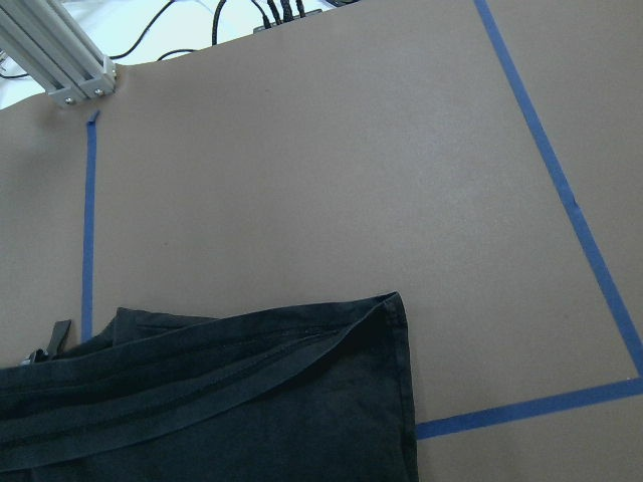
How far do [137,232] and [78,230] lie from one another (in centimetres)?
6.0

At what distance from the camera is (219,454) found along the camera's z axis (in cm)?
32.3

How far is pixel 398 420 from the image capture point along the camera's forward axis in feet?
1.026

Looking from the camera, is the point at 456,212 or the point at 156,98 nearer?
the point at 456,212

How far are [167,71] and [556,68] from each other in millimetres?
371

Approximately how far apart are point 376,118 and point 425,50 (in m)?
0.085

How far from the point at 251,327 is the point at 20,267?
0.237 meters

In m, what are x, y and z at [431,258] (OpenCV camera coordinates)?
(0.083, 0.015, 0.353)

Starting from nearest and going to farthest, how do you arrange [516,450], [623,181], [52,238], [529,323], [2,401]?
[516,450]
[529,323]
[623,181]
[2,401]
[52,238]

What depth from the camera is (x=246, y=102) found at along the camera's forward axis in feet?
1.463

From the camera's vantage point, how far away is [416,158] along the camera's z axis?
389 mm

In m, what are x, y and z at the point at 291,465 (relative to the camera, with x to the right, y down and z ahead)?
(-0.021, 0.152, 0.313)

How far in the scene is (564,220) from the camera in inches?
13.57

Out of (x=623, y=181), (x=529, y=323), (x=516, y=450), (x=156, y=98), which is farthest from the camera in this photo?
(x=156, y=98)

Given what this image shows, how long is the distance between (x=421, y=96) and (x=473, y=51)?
0.215 ft

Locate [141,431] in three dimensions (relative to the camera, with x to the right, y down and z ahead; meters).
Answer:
(-0.133, 0.140, 0.339)

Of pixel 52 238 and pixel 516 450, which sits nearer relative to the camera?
pixel 516 450

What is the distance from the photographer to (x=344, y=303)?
350 millimetres

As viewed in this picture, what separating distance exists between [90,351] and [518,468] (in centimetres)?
32.5

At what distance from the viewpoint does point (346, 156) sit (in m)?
0.403

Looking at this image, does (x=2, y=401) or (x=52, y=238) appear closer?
(x=2, y=401)

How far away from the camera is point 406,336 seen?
0.334 m

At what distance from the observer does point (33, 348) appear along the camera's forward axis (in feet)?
1.277
